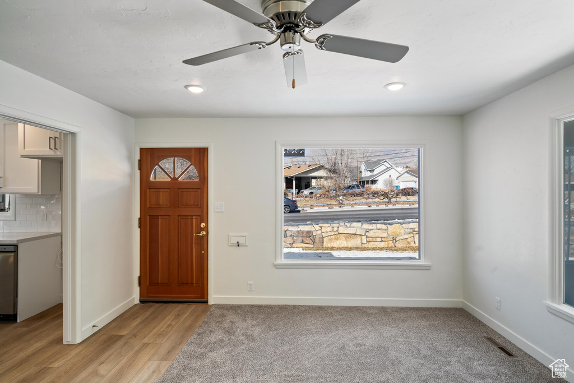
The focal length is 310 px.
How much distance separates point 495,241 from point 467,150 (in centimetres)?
113

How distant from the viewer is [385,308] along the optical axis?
12.4ft

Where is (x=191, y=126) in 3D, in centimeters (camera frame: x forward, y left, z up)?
(394, 121, 82)

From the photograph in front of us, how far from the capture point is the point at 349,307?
3828 millimetres

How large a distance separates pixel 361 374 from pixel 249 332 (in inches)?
47.7

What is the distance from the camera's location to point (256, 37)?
72.1 inches

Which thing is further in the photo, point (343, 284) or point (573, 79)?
point (343, 284)

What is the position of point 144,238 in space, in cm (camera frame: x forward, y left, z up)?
(401, 183, -60)

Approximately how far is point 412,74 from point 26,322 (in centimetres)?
457

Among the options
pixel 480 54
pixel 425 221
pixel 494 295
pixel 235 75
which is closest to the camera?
pixel 480 54

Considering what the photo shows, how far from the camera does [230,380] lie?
2.34m

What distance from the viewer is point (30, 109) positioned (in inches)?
95.3

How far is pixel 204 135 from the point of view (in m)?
3.94

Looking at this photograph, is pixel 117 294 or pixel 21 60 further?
pixel 117 294

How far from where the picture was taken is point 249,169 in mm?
3936

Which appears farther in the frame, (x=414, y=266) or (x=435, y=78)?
(x=414, y=266)

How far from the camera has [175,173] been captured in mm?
4004

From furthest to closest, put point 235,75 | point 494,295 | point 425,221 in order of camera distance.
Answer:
1. point 425,221
2. point 494,295
3. point 235,75

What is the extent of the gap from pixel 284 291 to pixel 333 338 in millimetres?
1052

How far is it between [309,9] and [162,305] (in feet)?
12.5

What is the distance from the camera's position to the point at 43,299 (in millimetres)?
3686

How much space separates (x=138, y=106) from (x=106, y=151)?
0.60 meters

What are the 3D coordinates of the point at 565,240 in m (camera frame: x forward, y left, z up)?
(2.42, -2.17, -0.38)
